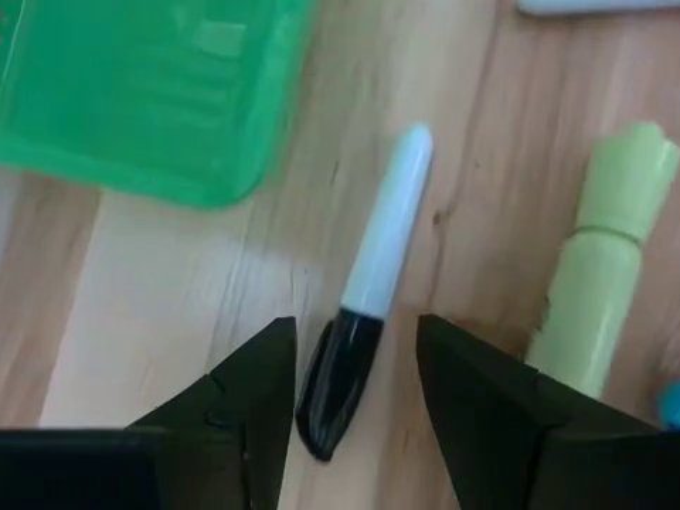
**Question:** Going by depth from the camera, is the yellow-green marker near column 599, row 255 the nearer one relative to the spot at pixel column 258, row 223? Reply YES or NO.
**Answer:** YES

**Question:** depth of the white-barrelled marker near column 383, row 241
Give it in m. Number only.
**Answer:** 0.119

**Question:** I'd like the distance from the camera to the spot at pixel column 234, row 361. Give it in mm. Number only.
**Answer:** 78

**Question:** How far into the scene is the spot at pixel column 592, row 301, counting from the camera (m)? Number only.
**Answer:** 0.106

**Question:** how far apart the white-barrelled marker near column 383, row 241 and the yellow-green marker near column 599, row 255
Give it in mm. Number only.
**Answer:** 50

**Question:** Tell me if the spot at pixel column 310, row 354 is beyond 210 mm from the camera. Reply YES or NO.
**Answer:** NO

